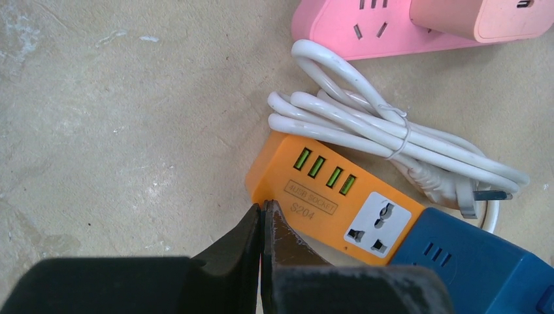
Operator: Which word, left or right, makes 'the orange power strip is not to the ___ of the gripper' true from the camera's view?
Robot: left
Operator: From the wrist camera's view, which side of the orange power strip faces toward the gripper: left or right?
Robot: left
